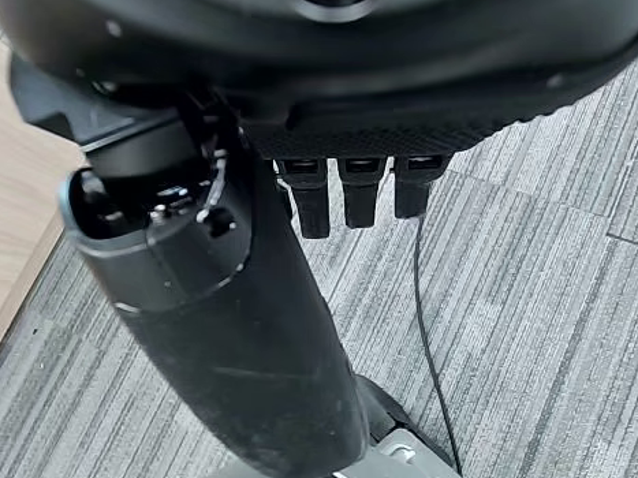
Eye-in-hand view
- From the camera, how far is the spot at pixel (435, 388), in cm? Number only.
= 56.3
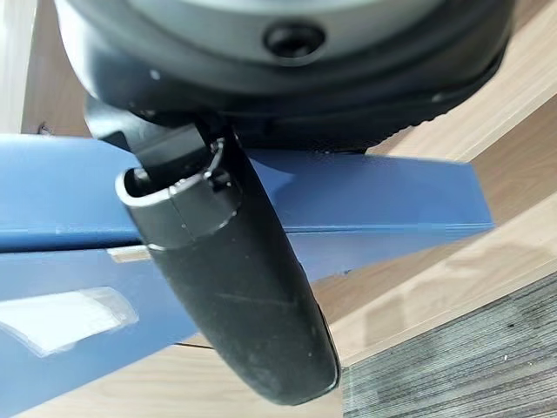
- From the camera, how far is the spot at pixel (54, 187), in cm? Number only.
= 6.9
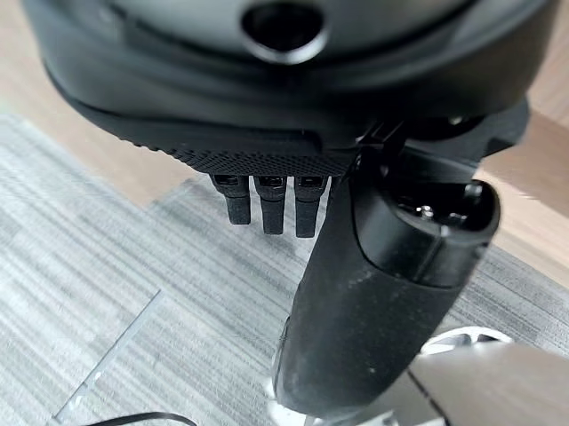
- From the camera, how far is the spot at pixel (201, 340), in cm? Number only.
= 49.6
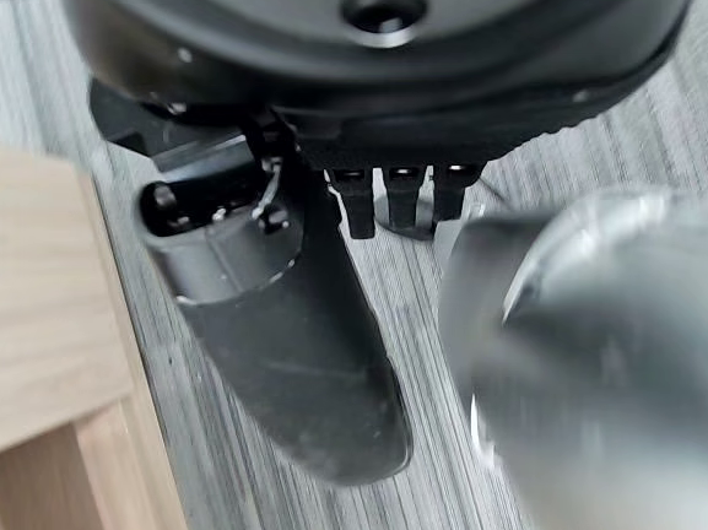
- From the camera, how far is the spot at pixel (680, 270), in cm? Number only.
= 8.8
